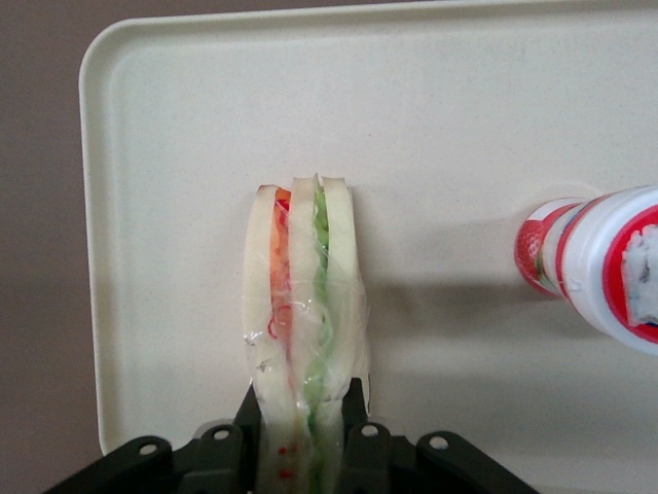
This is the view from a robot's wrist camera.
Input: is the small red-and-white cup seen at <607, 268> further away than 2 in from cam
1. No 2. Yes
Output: 2
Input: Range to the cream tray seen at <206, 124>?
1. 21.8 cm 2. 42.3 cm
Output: 1
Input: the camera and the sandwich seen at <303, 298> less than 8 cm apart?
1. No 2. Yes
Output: 1
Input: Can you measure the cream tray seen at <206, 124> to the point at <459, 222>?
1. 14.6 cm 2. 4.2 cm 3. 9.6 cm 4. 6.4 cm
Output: 1
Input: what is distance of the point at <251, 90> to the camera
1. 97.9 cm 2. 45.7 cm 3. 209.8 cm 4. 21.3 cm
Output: 4
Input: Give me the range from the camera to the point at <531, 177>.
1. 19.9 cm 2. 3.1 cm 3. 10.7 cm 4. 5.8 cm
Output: 1
